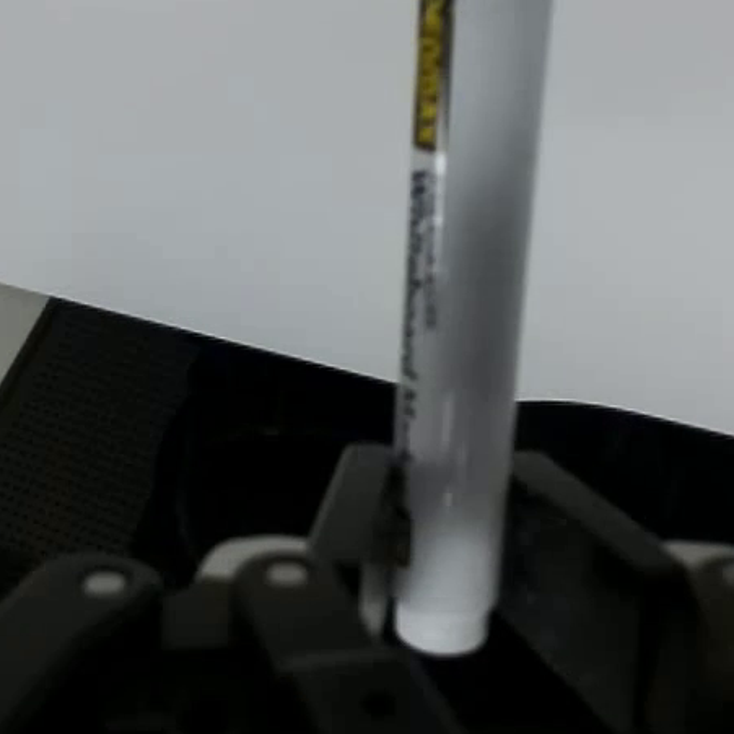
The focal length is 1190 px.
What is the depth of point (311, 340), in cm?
59.2
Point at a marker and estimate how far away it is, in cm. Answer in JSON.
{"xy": [480, 179], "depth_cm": 13.8}
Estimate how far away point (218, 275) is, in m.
0.575
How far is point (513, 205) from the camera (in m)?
0.140
